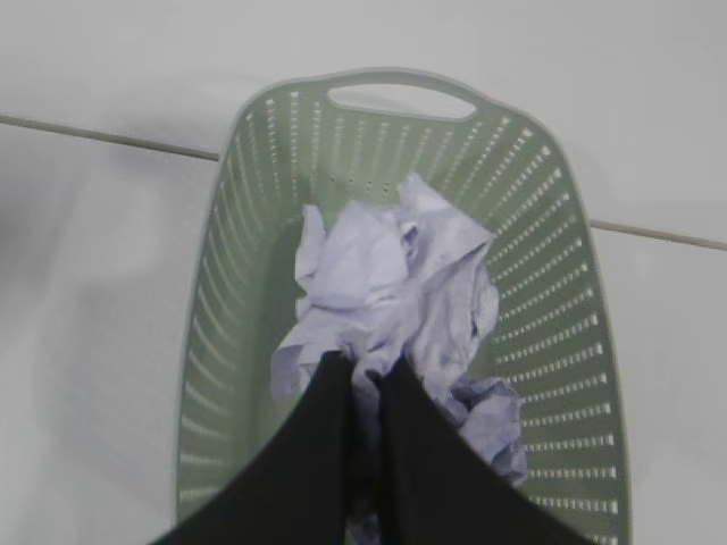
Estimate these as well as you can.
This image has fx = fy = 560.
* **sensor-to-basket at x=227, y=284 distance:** 255 mm
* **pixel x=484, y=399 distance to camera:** 122 mm
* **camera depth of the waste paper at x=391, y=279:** 119 mm
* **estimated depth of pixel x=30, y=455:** 249 mm
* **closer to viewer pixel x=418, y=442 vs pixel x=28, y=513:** pixel x=418, y=442
